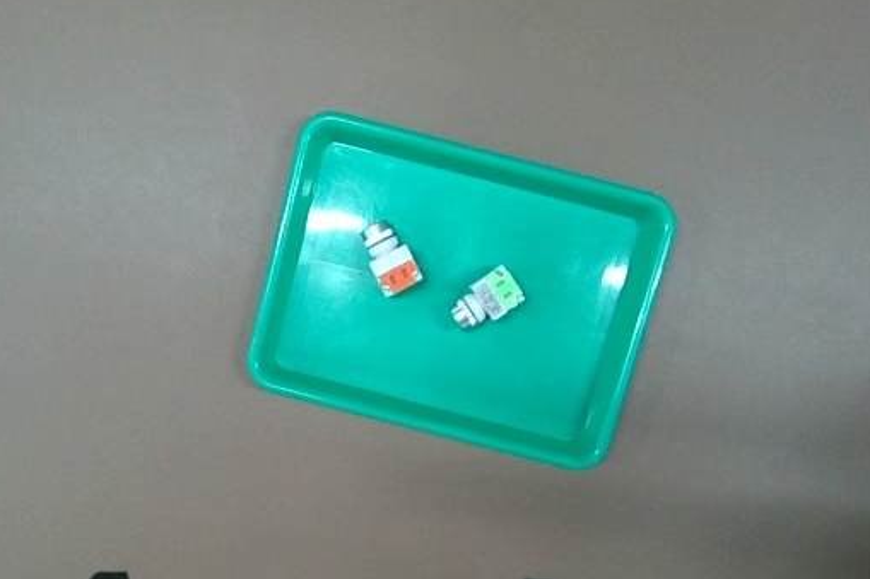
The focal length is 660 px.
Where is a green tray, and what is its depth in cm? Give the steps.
Pixel: (527, 385)
Opposite edges: (275, 244), (639, 338)
Apparent size = sqrt((639 - 275)**2 + (338 - 244)**2) = 376 px
True size ~ 33.5 cm
Distance from the camera = focal length * true size / apparent size = 660 * 33.5 / 376 = 58.8 cm
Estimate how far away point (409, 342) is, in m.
0.619
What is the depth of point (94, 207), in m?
0.612
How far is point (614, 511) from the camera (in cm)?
63.0
